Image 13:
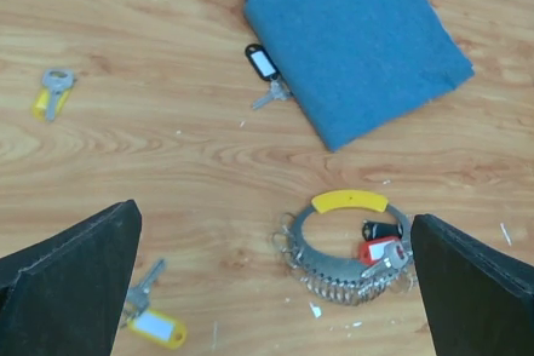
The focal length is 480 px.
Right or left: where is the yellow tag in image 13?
left

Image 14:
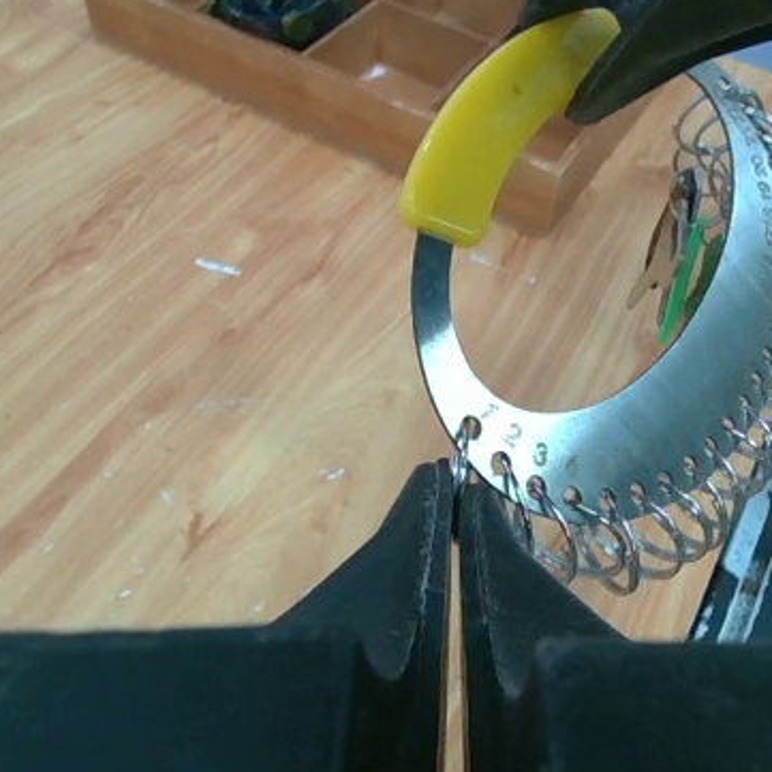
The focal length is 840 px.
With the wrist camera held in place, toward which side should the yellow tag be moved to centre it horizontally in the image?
left

